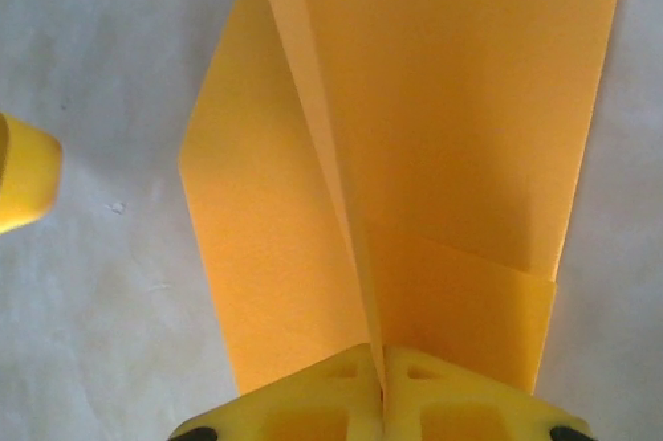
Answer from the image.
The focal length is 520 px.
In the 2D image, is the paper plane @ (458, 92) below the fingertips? No
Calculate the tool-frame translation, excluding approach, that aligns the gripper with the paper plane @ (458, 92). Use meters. 0.015 m right; 0.044 m up
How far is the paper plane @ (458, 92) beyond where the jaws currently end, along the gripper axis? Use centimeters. About 2.7 cm
